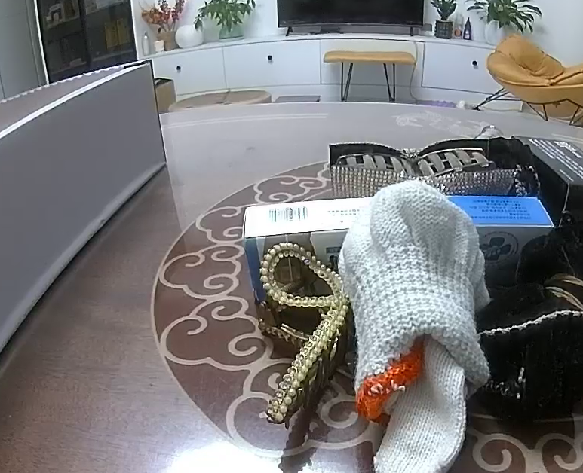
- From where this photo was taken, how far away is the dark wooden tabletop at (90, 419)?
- 17.3 centimetres
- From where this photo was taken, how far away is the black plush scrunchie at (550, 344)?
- 13.9 centimetres
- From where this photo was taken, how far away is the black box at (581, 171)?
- 27.9 centimetres
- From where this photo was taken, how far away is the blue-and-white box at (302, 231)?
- 19.7 centimetres
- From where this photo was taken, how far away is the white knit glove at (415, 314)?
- 13.5 centimetres
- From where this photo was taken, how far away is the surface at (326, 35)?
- 268.7 centimetres
